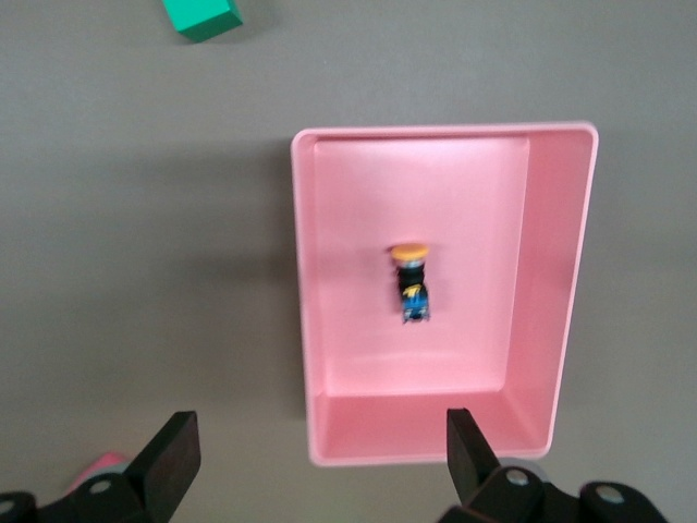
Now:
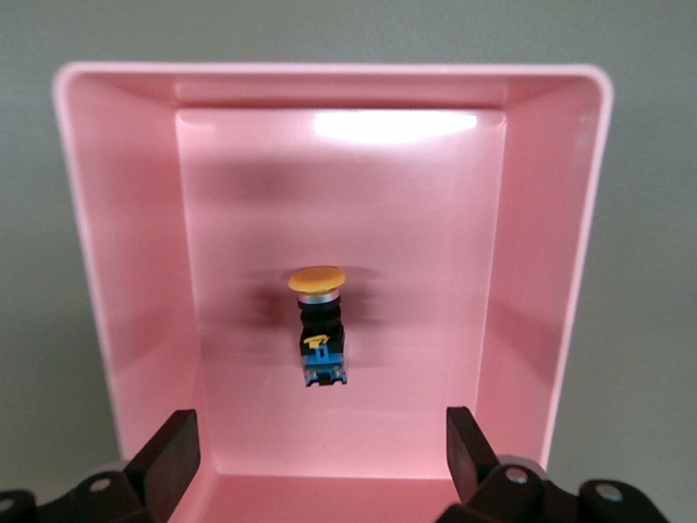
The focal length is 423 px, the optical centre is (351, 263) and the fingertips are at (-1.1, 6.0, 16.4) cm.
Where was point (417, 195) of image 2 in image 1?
[472, 194]
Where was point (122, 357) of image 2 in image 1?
[309, 294]
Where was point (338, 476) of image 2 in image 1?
[417, 392]
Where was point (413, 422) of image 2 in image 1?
[469, 347]
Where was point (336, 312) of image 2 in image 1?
[421, 273]
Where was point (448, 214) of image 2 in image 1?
[492, 205]
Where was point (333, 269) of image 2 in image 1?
[419, 244]
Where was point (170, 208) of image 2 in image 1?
[314, 203]
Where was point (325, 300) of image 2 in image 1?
[415, 265]
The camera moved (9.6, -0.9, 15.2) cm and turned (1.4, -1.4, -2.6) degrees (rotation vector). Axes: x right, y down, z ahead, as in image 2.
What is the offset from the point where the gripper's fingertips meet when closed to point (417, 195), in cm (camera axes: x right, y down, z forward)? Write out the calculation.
In image 1: (472, 194)
Lens distortion: small
With the camera's turn undone = (472, 194) rotated by (-1.4, 1.4, 2.6) degrees = (486, 210)
Disparity in x = 486 - 417 = 69 px
Pixels from centre = 486 - 351 = 135 px
Depth = (focal length * move right - pixels from centre * move ahead) / disparity = (423 * 9.6 - 135 * 15.2) / 69 = (4060.8 - 2052) / 69 = 2008.8 / 69 = 29.1 cm
Right of the camera = (x - centre x) * depth / focal length = (417 - 351) * 29.1 / 423 = 4.5 cm
Down from the camera = (y - centre y) * depth / focal length = (195 - 263) * 29.1 / 423 = -4.7 cm
Offset = (right, down, depth) - fingertips = (4.5, -4.7, 29.1) - (-1.1, 6.0, 16.4) = (5.6, -10.7, 12.7) cm
Is that point where the fingertips would close? no
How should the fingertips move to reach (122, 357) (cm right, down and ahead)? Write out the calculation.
In image 1: (309, 294)
Lens distortion: small
With the camera's turn undone = (309, 294) rotated by (-1.4, 1.4, 2.6) degrees = (318, 303)
Disparity in x = 318 - 122 = 196 px
Pixels from centre = 318 - 351 = -33 px
Depth = (focal length * move right - pixels from centre * move ahead) / disparity = (423 * 9.6 - (-33) * 15.2) / 196 = (4060.8 - (-501.6)) / 196 = 4562.4 / 196 = 23.3 cm
Right of the camera = (x - centre x) * depth / focal length = (122 - 351) * 23.3 / 423 = -12.6 cm
Down from the camera = (y - centre y) * depth / focal length = (357 - 263) * 23.3 / 423 = 5.2 cm
Offset = (right, down, depth) - fingertips = (-12.6, 5.2, 23.3) - (-1.1, 6.0, 16.4) = (-11.5, -0.8, 6.9) cm
Is that point where the fingertips would close? no
